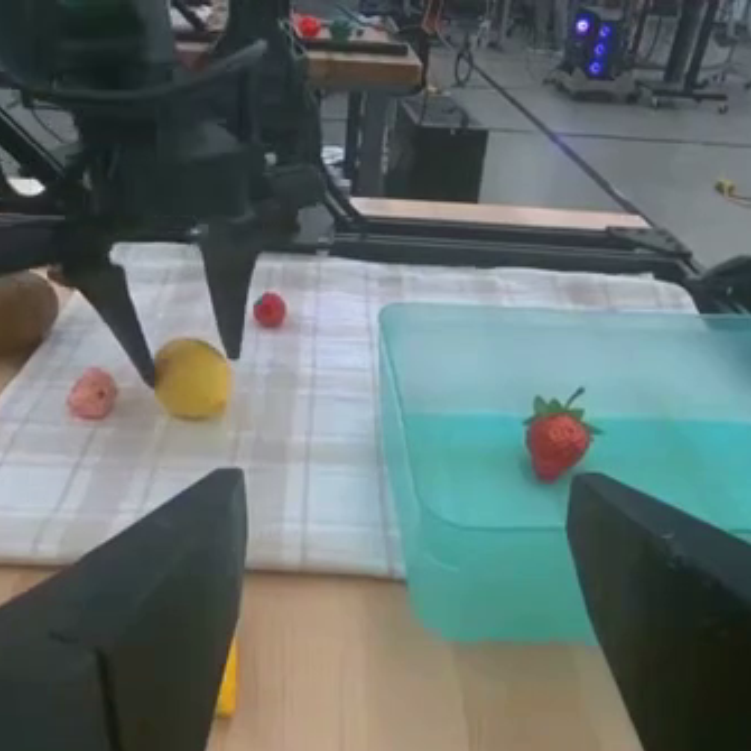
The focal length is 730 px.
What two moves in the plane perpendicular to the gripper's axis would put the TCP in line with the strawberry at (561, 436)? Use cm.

10.8 cm to the right, 9.4 cm down

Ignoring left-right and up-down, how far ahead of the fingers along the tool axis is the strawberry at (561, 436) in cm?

24.9 cm

